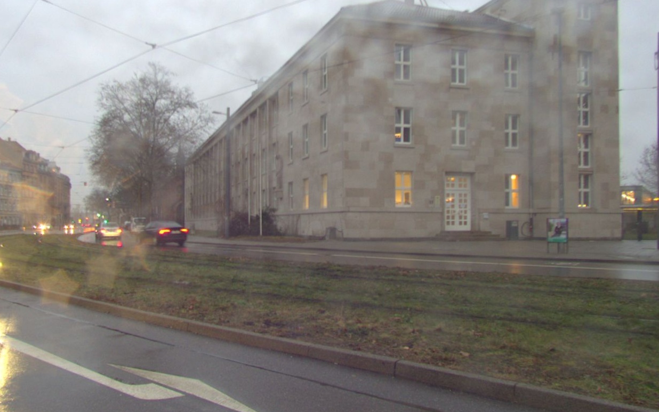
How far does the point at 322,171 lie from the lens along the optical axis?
107 feet

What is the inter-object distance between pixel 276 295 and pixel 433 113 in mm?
24029

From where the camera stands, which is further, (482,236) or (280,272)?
(482,236)

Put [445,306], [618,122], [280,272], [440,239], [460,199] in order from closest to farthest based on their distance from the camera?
[445,306] → [280,272] → [440,239] → [460,199] → [618,122]

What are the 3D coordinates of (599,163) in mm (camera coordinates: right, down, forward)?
(15618, -2392, 34068)

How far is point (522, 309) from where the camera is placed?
29.1 feet

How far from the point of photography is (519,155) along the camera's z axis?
3388 cm

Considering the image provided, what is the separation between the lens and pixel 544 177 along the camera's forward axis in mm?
33335

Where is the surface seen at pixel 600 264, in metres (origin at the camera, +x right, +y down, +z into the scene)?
(8.14, 1.73, 17.68)

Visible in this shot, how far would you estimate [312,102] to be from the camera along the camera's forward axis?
34.1 m

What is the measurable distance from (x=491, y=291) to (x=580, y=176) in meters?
25.6

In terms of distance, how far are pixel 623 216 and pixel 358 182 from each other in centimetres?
1646

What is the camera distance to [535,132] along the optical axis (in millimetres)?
33988

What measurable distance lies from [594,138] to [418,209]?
1167 centimetres

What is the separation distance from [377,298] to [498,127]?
26152 mm

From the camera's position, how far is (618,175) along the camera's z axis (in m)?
34.6

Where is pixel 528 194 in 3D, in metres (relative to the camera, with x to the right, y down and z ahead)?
(11.66, -0.63, 33.97)

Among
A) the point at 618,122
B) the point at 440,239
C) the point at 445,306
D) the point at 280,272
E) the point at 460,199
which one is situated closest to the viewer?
the point at 445,306

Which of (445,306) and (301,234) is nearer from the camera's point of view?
(445,306)

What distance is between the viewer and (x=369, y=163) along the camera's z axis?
30079 millimetres

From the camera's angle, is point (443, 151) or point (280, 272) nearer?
point (280, 272)

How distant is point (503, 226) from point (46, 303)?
28.6 metres

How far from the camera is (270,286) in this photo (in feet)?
37.9
